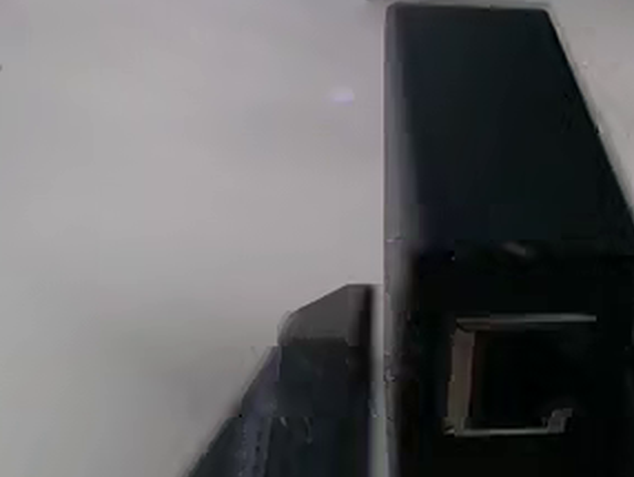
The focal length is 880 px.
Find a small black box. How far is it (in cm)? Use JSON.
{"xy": [513, 238], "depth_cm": 7.0}
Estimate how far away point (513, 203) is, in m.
0.07
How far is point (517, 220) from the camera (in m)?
0.07
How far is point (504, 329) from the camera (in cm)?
7.3
